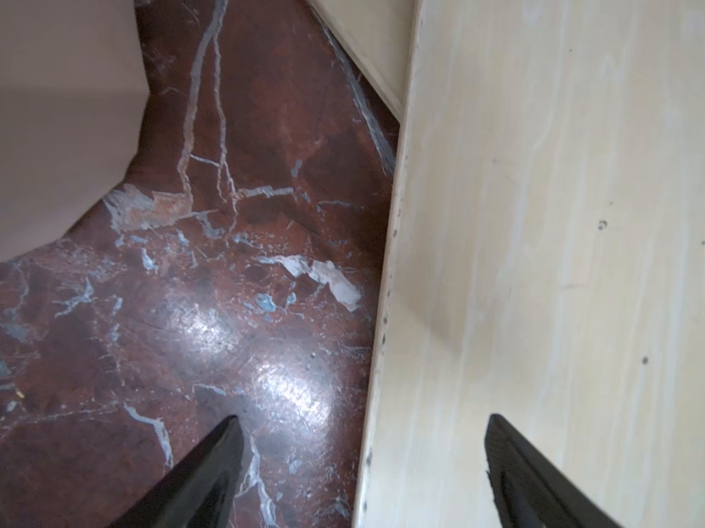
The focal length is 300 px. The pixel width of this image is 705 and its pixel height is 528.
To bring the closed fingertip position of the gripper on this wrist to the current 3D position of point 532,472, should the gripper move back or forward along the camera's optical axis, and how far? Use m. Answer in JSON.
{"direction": "back", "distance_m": 0.027}

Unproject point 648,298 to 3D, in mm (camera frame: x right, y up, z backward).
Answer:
(148, -16, -142)

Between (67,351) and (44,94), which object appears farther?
(67,351)

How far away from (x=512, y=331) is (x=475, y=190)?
6.8 cm

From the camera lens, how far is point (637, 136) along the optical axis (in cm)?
13.7

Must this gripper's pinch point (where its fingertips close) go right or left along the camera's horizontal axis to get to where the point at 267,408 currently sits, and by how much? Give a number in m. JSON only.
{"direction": "left", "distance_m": 0.049}

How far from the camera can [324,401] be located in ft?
0.54

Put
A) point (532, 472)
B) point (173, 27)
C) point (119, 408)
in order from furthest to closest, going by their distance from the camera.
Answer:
point (119, 408) > point (173, 27) > point (532, 472)

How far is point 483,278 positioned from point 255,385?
128mm

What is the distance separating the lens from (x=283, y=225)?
14.8cm

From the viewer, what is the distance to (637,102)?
136 mm

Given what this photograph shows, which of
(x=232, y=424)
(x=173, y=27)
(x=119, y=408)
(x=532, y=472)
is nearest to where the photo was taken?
(x=532, y=472)

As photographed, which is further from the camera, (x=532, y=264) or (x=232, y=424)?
(x=532, y=264)

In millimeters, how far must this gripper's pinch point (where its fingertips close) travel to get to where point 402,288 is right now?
67

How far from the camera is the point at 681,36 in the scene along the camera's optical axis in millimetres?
136

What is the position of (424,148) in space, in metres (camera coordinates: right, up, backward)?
(0.035, 0.052, -0.141)

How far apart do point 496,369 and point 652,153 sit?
124 millimetres

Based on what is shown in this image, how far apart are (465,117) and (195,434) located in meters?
0.20

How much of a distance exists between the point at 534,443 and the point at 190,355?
0.586ft

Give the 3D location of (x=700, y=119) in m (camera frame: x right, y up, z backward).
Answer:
(0.170, 0.066, -0.138)

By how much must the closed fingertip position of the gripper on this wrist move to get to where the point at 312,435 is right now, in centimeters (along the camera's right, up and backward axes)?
(-2.6, -4.0, -7.2)

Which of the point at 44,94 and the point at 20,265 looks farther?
the point at 20,265

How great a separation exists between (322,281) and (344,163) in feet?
0.19

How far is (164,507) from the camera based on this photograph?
0.06 m

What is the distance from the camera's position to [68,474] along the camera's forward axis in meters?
0.15

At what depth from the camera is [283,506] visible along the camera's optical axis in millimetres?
172

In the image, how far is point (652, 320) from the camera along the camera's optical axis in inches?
5.62
